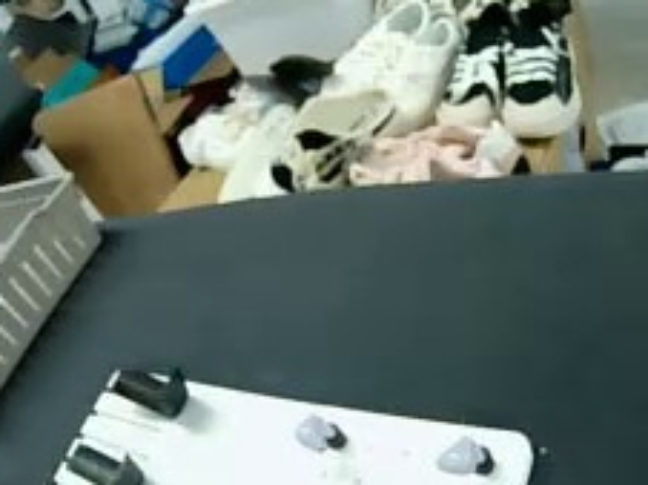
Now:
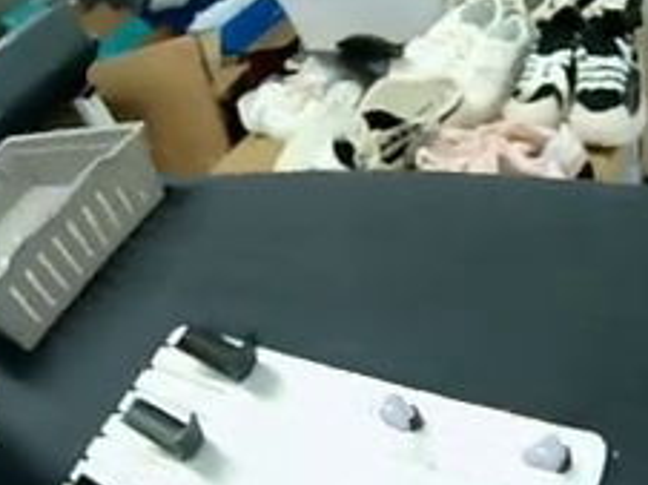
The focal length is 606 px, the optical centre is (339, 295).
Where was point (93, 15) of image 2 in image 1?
[37, 64]
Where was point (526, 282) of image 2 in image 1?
[444, 288]
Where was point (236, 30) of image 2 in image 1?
[177, 64]
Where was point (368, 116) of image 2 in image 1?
[301, 137]
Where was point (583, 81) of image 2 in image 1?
[512, 76]
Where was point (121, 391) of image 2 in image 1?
[70, 439]
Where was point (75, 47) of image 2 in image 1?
[19, 99]
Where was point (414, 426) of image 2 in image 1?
[335, 444]
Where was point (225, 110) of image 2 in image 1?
[169, 146]
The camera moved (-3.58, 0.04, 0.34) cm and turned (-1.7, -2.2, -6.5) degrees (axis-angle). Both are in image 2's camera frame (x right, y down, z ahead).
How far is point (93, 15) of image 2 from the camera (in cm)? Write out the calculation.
Match in image 1: (37, 64)
Lens distortion: too large to triangulate
Depth by eye: about 335.6 cm
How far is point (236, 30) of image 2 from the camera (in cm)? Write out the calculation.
Match in image 1: (177, 64)
Lens distortion: too large to triangulate
Depth by eye: about 208.1 cm
